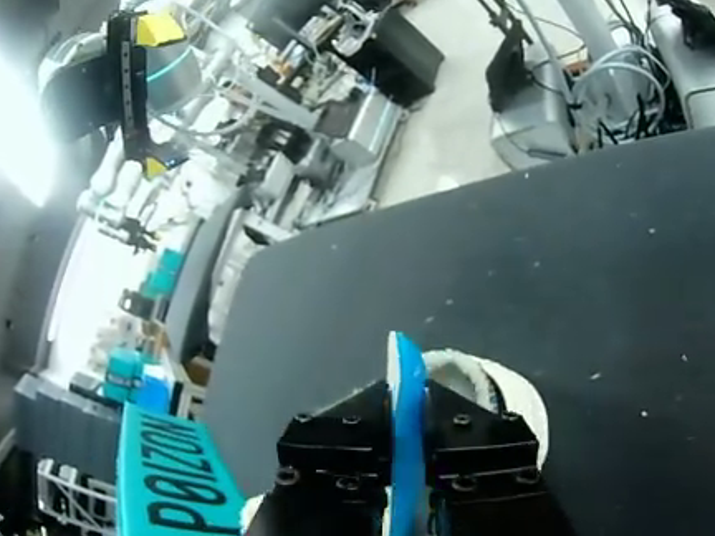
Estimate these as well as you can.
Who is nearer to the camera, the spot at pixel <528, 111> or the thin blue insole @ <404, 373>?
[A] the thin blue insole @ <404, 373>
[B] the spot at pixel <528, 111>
[A]

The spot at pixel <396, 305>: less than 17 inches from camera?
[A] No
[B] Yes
[B]

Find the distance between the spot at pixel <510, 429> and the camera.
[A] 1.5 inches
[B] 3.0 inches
[B]

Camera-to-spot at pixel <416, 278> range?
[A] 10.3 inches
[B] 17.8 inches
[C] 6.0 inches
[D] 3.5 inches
[A]

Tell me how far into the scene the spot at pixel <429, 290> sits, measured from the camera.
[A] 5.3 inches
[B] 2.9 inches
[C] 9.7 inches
[C]

